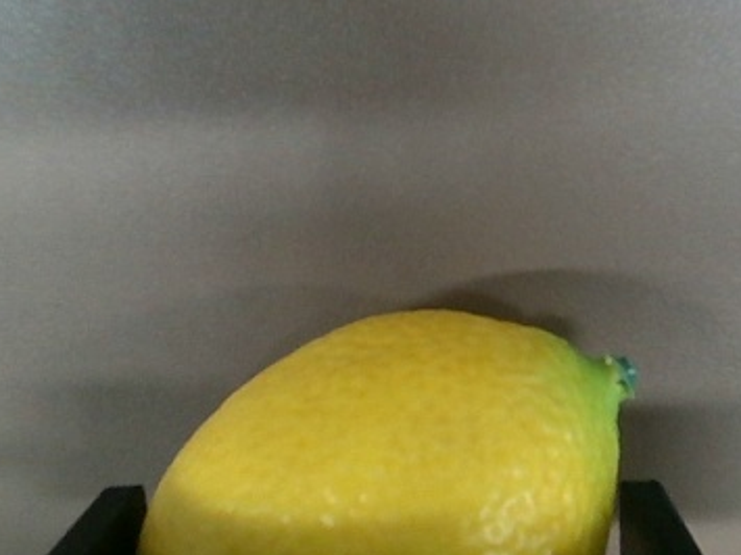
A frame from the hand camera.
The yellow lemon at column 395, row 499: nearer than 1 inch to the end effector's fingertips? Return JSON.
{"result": false}
